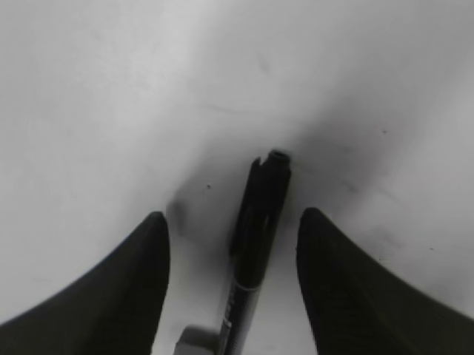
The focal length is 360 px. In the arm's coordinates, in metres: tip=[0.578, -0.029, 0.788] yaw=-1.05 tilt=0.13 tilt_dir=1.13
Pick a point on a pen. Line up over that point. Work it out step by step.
Pen: pixel (255, 251)
Spot straight below the gripper: (234, 240)
Error right in the picture: about 0.007 m
Error up in the picture: about -0.002 m
Picture right, in the arm's axes = (cos(yaw), sin(yaw)) = (cos(-1.05), sin(-1.05)) = (0.498, -0.867)
Picture up, in the arm's axes = (-sin(yaw), cos(yaw)) = (0.867, 0.498)
Move = error right * picture right + error up * picture up = 0.007 * (0.498, -0.867) + (-0.002) * (0.867, 0.498) = (0.002, -0.007) m
Target = tip + move = (0.578, -0.029) + (0.002, -0.007) = (0.580, -0.036) m
Length of the move = sqrt(0.002^2 + (-0.007)^2) = 0.007 m
Lined up before the move (within 0.02 m)? 0.007 < 0.02, so yes
